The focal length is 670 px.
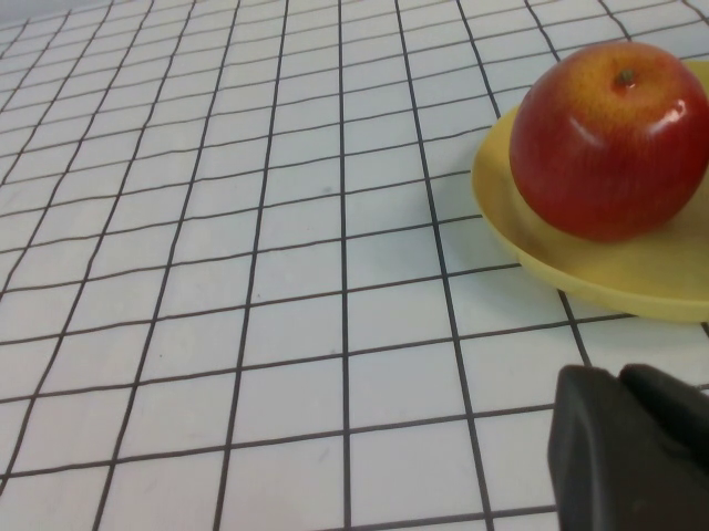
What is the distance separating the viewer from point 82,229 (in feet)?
1.331

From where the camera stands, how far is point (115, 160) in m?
0.458

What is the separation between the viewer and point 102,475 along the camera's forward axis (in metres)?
0.273

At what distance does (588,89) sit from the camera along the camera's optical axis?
0.266 meters

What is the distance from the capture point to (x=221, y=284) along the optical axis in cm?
34.5

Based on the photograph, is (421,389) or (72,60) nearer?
(421,389)

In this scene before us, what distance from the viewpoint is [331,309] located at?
0.316m

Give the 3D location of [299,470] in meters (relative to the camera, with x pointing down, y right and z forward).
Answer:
(0.072, -0.019, 0.256)

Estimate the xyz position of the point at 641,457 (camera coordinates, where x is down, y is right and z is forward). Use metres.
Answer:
(0.021, 0.034, 0.079)

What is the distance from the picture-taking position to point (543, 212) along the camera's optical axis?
0.296 meters

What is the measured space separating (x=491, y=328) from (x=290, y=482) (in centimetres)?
10.6

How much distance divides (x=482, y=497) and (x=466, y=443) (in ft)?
0.073

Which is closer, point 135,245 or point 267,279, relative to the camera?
point 267,279

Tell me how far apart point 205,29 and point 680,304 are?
48.2 centimetres

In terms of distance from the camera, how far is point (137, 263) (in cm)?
37.1

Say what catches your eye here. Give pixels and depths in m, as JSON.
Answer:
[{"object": "apple", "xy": [608, 137], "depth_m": 0.260}]

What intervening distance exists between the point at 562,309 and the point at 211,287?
0.172 m

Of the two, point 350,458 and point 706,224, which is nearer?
point 350,458
